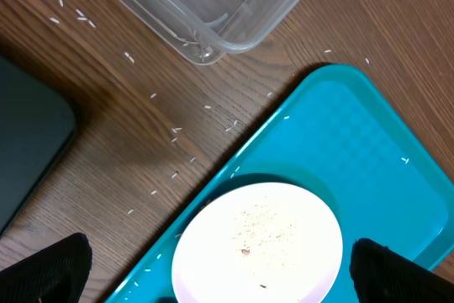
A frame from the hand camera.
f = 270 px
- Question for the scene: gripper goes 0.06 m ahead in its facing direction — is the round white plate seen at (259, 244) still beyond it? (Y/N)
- Y
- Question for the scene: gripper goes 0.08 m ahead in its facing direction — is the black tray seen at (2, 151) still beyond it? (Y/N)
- Y
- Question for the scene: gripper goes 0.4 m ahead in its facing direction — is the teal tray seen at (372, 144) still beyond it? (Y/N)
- N
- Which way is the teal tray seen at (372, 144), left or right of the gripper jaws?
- right
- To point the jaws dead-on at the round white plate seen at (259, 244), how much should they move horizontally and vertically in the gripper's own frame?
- right 41 mm; down 149 mm
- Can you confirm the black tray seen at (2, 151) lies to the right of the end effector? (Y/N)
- N
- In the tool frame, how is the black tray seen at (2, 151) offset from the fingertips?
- left 187 mm; down 30 mm; forward 137 mm
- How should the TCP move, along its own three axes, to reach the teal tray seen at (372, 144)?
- right 168 mm; down 53 mm; forward 205 mm
